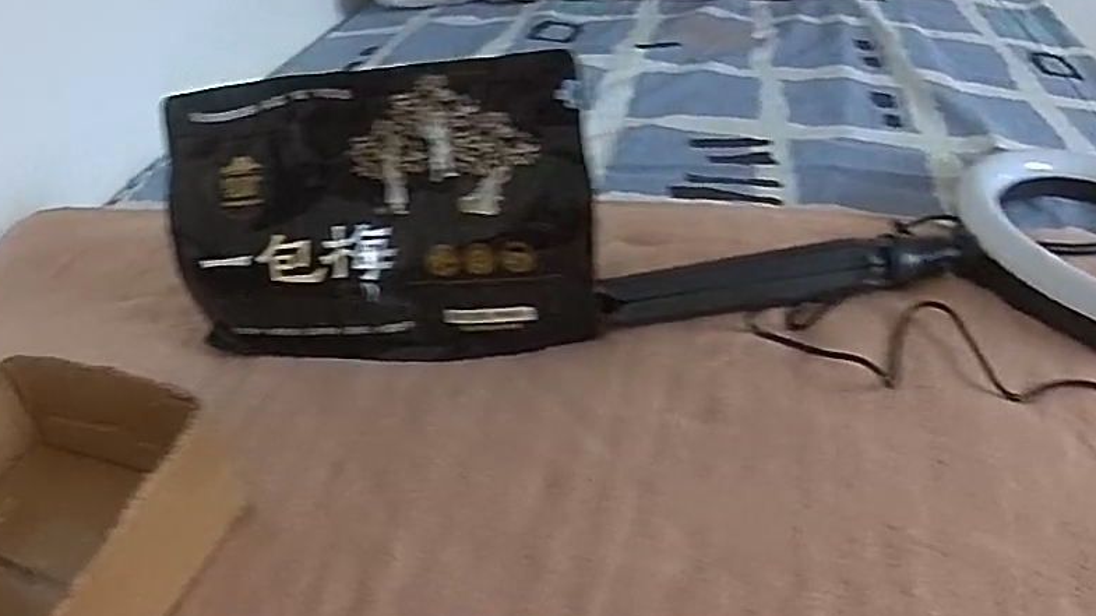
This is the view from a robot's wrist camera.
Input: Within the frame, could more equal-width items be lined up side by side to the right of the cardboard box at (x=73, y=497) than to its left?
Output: yes
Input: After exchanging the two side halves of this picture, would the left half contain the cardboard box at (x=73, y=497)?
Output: no
